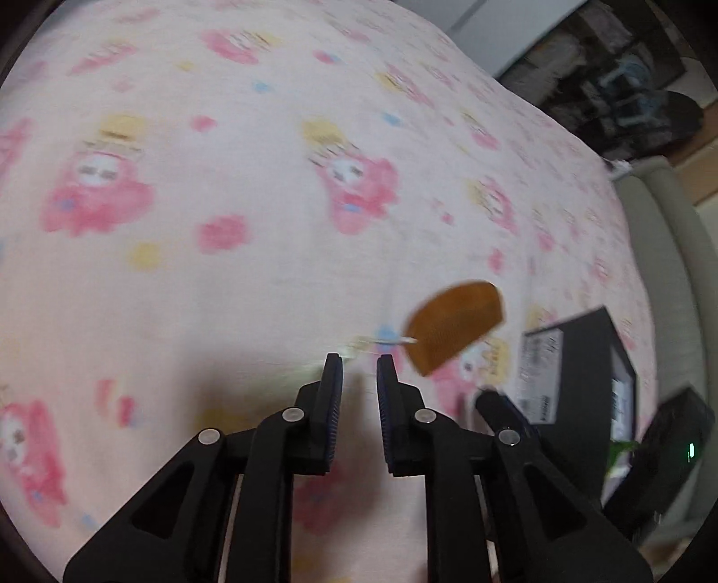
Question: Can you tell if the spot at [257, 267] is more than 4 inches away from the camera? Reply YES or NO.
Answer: YES

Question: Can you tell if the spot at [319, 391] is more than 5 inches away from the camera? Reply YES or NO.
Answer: NO

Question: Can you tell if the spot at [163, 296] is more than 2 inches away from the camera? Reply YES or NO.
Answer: YES

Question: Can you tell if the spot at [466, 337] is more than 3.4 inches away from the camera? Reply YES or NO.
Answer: YES

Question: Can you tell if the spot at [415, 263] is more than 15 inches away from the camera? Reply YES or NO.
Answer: NO

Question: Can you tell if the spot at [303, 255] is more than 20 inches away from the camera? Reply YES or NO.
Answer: NO

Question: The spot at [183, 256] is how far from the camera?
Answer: 5.0 inches

